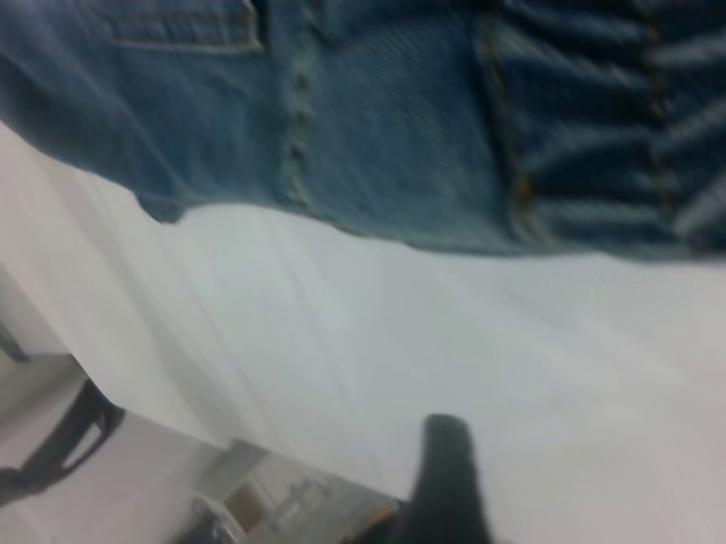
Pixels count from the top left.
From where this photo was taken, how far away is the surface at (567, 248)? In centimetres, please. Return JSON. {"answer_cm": 16.7}
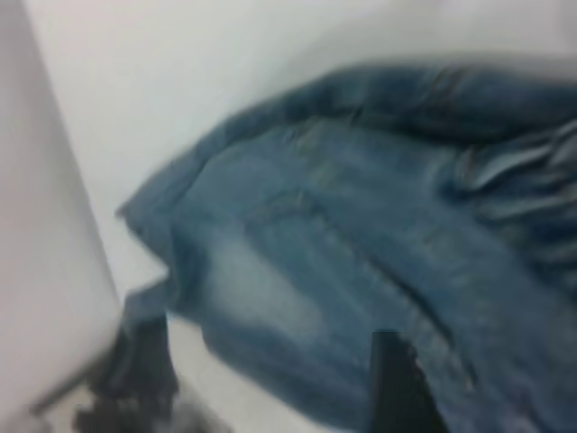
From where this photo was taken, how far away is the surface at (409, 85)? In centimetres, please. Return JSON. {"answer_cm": 18.2}
